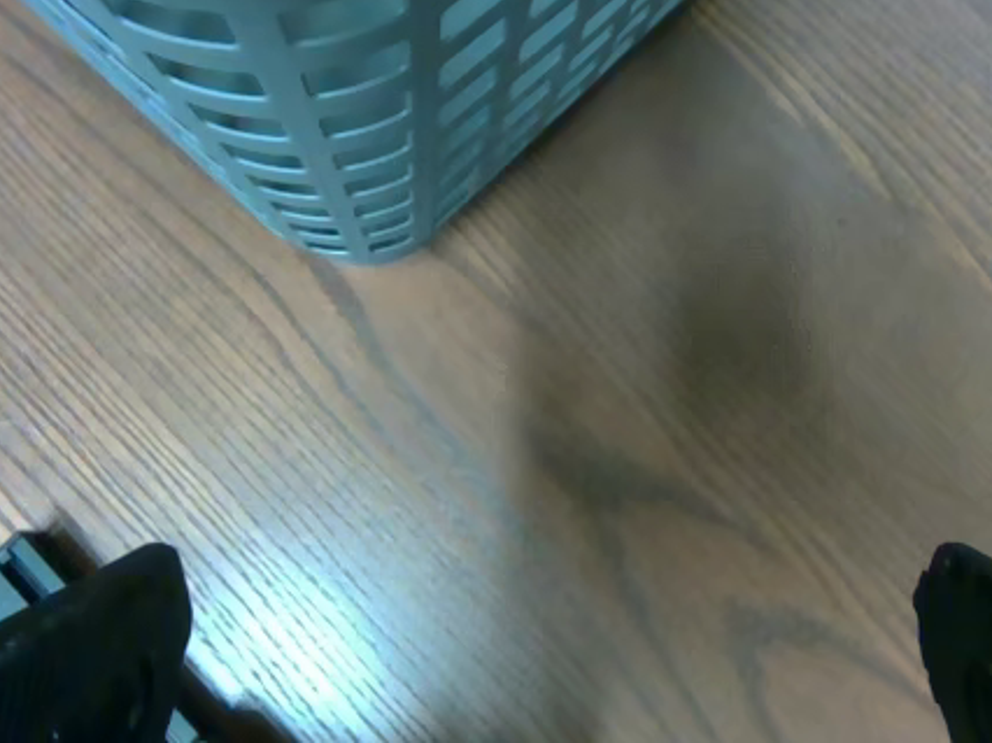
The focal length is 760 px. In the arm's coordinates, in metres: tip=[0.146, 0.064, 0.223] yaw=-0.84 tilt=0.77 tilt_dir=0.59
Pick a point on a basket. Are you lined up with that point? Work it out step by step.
Basket: pixel (348, 45)
Going straight down, the gripper lands at: (470, 571)
Error right in the picture ≈ -0.037 m
Error up in the picture ≈ 0.106 m
Picture right, in the arm's axes = (cos(yaw), sin(yaw)) = (cos(-0.84), sin(-0.84)) = (0.667, -0.745)
Picture up, in the arm's axes = (-sin(yaw), cos(yaw)) = (0.745, 0.667)
Move = error right * picture right + error up * picture up = -0.037 * (0.667, -0.745) + 0.106 * (0.745, 0.667) = (0.054, 0.098) m
New position = tip + move = (0.146, 0.064) + (0.054, 0.098) = (0.200, 0.162) m
Distance to move = sqrt(0.054^2 + 0.098^2) = 0.112 m
Lined up (within 0.02 m)? 0.112 >= 0.02, so no
